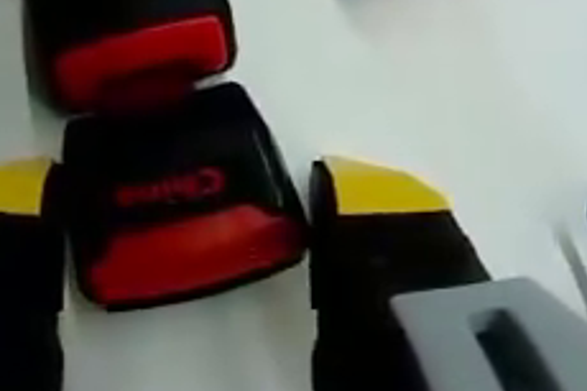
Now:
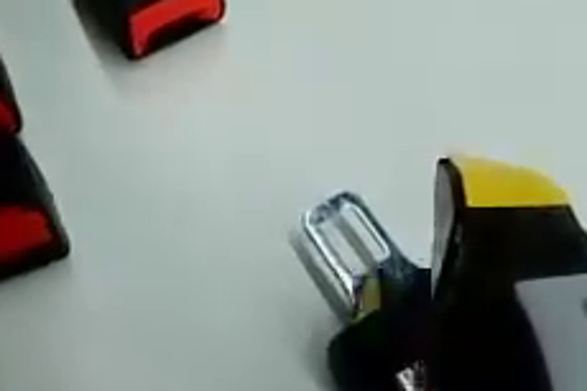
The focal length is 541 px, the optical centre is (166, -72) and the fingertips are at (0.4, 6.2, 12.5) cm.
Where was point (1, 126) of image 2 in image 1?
[205, 63]
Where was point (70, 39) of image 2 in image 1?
out of view
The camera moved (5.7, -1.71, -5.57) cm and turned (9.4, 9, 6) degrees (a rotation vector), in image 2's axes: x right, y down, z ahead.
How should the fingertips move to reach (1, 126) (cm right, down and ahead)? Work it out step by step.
Match in image 1: (205, 63)
Lens distortion: too large to triangulate
Depth ~ 18.2 cm
Right of the camera ~ -6.1 cm
Down from the camera ~ 7.2 cm
Offset = (right, down, depth) - fingertips = (-6.1, 7.2, 18.2) - (0.4, 6.2, 12.5) = (-6.5, 1.0, 5.7) cm
If I closed now, would that point be between the fingertips? no
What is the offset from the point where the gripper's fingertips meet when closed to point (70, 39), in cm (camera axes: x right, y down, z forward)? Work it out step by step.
Match in image 1: out of view, so can't triangulate
Depth ~ 24.0 cm
Right of the camera ~ -4.4 cm
Down from the camera ~ 5.1 cm
Offset = (right, down, depth) - fingertips = (-4.4, 5.1, 24.0) - (0.4, 6.2, 12.5) = (-4.8, -1.1, 11.5) cm
If I closed now, would that point be between the fingertips? no
